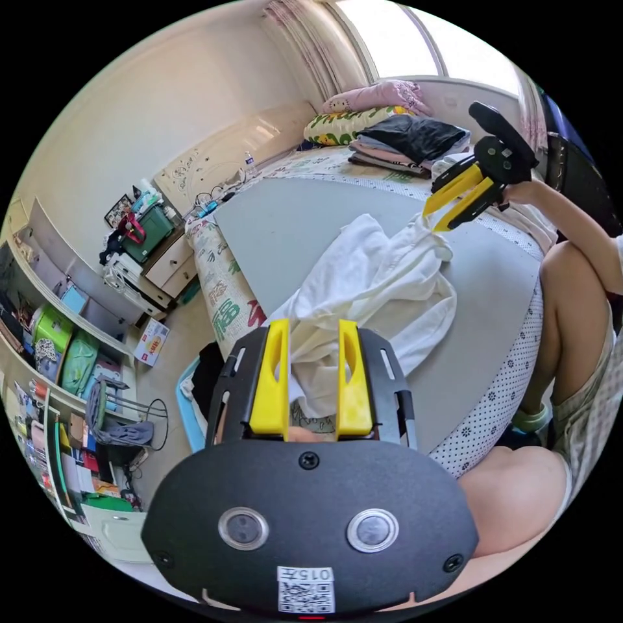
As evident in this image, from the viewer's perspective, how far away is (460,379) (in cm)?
19.5

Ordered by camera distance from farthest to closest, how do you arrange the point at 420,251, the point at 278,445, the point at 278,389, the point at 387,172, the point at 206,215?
1. the point at 206,215
2. the point at 387,172
3. the point at 420,251
4. the point at 278,389
5. the point at 278,445

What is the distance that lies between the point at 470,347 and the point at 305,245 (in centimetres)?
42.1

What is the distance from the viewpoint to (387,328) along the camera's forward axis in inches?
10.35

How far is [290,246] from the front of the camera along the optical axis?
1.558 ft

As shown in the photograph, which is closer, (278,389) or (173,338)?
(278,389)

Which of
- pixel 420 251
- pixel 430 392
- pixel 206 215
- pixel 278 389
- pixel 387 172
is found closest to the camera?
pixel 278 389

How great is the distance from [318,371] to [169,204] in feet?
7.777

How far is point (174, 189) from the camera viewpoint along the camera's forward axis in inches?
52.75

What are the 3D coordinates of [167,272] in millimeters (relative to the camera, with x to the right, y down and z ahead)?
(-1412, -434, 1379)

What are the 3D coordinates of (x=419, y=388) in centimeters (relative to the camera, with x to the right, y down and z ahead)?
(14.4, 9.7, 21.3)

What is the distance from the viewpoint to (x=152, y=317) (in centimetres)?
154.0

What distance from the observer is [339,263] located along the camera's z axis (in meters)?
0.289

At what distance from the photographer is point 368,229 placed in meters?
0.311

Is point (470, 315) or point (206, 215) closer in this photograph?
point (470, 315)

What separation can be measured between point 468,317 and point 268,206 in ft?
2.785

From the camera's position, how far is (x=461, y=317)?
0.762 feet

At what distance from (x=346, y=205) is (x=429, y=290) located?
0.402m

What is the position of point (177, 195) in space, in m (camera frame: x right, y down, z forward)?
(-1.516, -1.351, 1.398)

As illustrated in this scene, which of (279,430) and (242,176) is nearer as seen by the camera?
(279,430)

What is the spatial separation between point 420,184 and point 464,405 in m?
0.676

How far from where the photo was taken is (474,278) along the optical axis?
24.7 cm

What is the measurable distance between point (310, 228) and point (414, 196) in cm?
33.3
